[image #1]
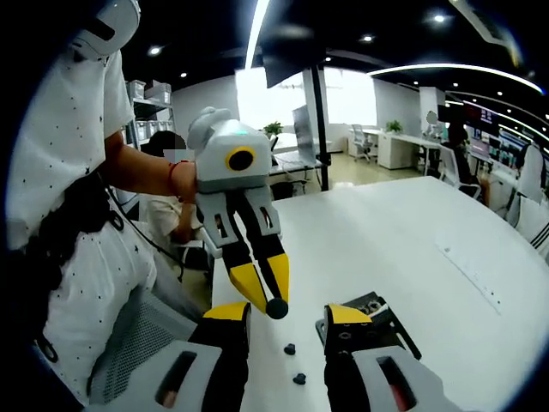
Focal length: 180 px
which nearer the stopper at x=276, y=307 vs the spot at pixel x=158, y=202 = stopper at x=276, y=307
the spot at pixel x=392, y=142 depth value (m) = 2.827
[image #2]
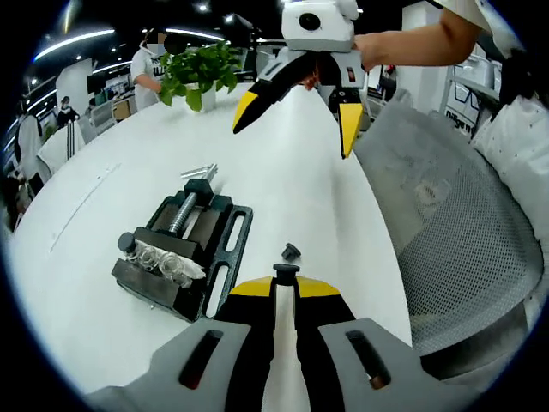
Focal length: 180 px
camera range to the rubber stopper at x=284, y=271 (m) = 0.120
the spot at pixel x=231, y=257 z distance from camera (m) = 0.177
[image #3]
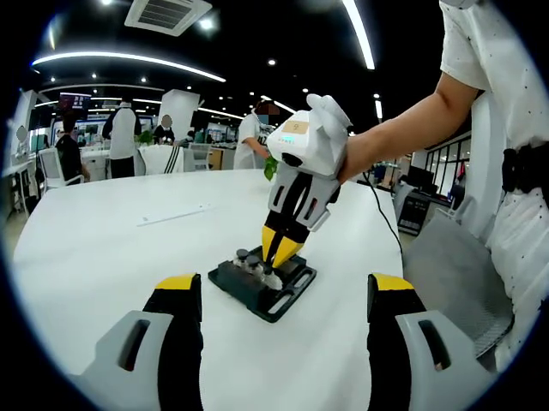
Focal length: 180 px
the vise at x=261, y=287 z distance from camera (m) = 0.217
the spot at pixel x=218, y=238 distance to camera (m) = 0.400
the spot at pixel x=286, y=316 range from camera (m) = 0.221
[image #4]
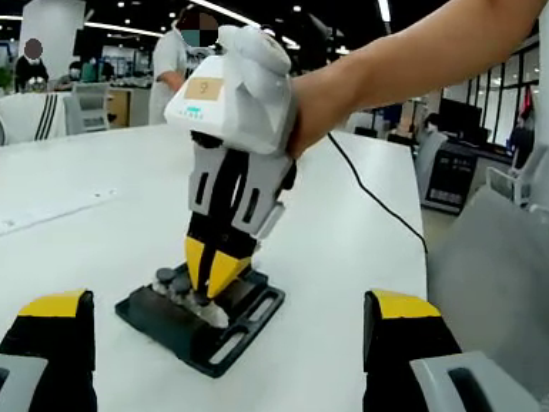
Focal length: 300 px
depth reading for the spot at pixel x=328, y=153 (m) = 1.246
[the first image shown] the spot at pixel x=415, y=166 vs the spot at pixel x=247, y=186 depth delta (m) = 2.959
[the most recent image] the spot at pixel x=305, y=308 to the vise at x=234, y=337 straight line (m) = 0.101
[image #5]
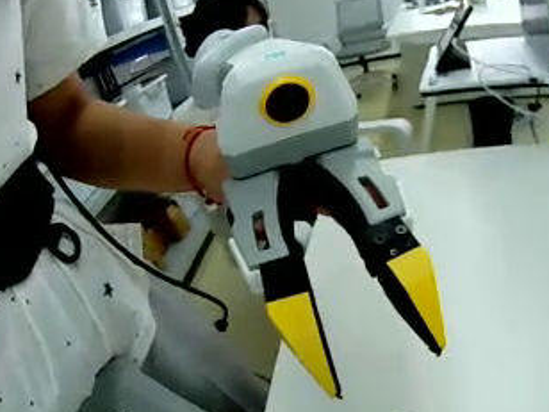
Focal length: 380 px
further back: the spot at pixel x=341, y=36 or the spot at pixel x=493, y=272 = spot at pixel x=341, y=36
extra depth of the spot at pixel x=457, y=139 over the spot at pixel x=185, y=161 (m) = 1.746
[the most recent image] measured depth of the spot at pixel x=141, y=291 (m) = 0.322
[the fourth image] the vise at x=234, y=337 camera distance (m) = 0.294
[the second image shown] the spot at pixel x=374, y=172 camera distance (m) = 0.327
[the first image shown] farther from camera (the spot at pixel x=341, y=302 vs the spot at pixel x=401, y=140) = spot at pixel x=401, y=140
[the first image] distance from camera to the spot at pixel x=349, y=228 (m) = 0.501
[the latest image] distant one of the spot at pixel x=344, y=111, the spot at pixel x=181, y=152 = spot at pixel x=181, y=152
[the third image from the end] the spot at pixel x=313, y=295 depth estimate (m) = 0.272
